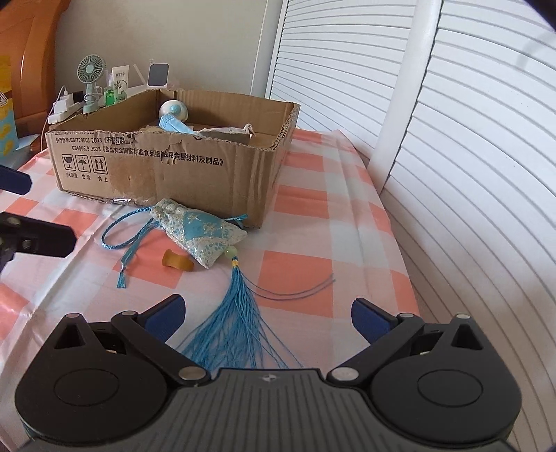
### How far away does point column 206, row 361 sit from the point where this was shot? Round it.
13cm

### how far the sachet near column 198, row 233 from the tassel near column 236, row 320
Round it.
7cm

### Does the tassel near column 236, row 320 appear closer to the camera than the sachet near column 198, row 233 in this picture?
yes

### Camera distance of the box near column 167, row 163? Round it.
19cm

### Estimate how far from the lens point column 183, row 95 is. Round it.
38cm

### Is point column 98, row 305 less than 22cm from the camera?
yes

